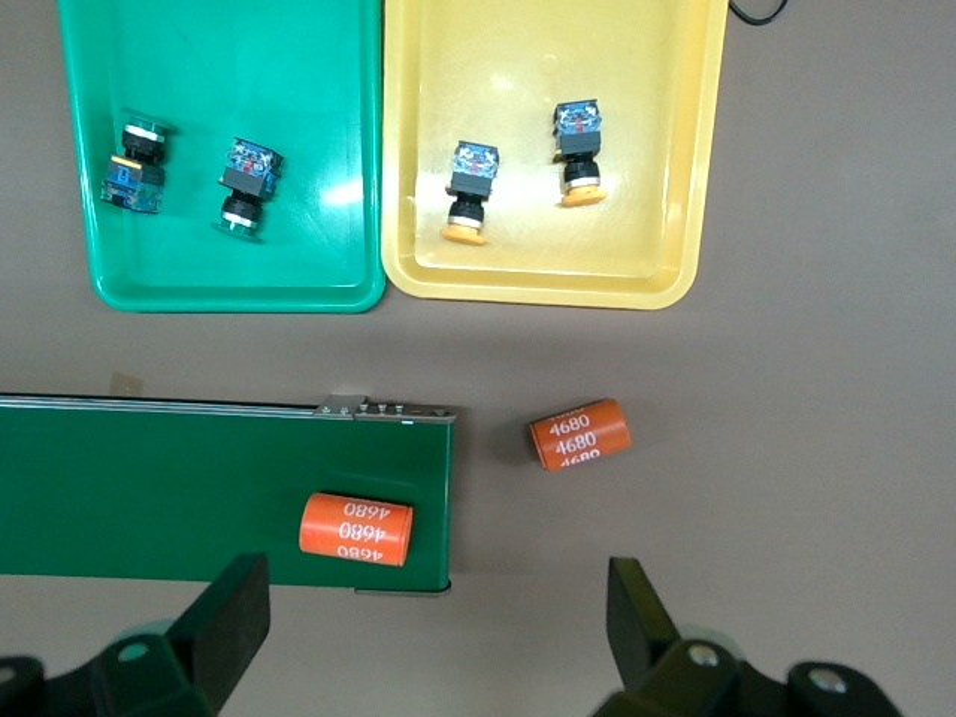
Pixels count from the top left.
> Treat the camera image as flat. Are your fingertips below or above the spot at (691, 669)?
above
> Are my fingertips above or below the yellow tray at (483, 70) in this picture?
below
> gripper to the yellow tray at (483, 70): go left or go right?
right
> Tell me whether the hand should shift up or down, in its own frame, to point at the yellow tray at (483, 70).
up
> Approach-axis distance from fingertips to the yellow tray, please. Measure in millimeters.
349
